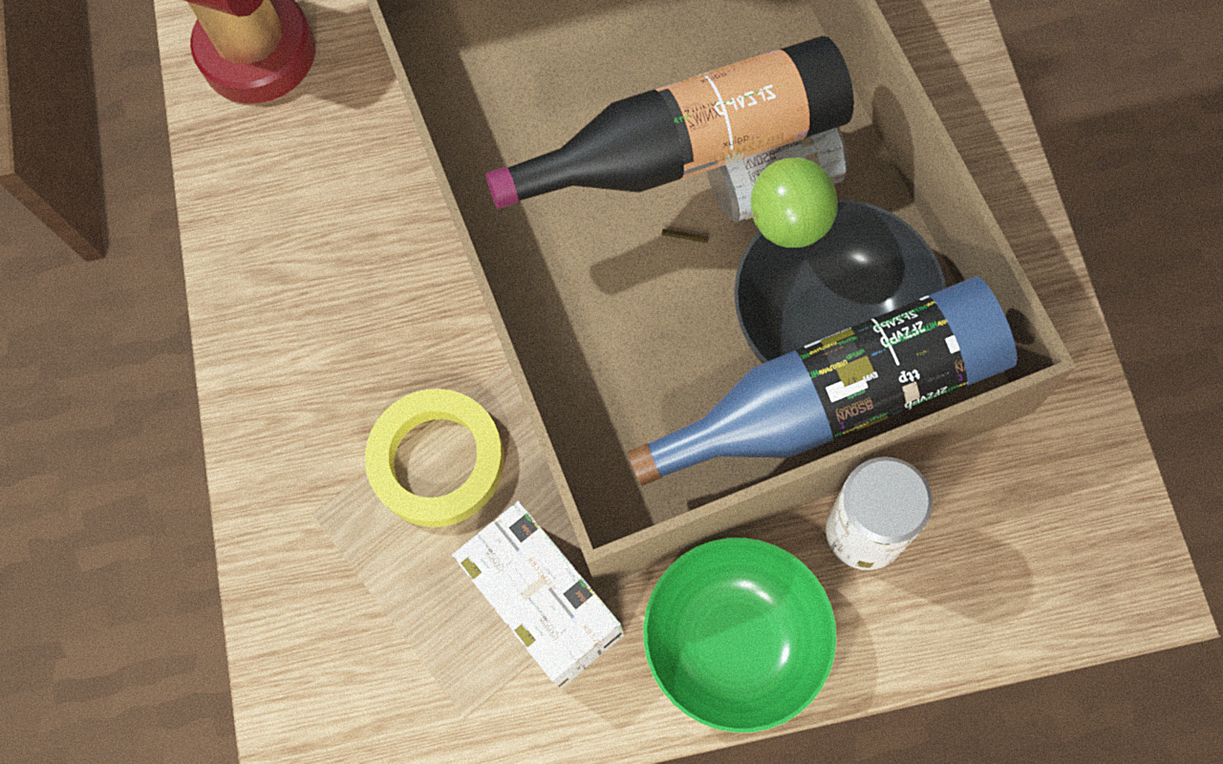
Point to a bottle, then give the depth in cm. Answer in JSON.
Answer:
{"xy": [694, 125], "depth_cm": 99.7}

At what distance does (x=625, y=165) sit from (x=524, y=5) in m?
0.309

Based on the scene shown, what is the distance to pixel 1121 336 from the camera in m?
2.000

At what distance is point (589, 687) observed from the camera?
1020 mm

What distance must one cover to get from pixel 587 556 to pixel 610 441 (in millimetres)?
168

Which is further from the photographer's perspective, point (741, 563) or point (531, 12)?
point (531, 12)

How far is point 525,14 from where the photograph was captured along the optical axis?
121.6 cm

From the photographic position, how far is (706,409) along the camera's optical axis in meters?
1.084

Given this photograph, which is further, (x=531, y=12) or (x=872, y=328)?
(x=531, y=12)

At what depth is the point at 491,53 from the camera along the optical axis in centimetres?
120.5

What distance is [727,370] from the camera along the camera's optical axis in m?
1.094

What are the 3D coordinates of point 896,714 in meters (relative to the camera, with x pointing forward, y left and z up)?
(1.837, -0.416, -0.486)

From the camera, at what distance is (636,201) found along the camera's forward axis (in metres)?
1.148

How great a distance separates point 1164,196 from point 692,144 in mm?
1369

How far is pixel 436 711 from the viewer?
1.020 meters

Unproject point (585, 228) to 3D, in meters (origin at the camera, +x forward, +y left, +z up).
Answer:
(1.142, 0.024, 0.139)

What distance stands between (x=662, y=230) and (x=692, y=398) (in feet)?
0.521

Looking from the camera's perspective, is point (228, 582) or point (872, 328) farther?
point (228, 582)
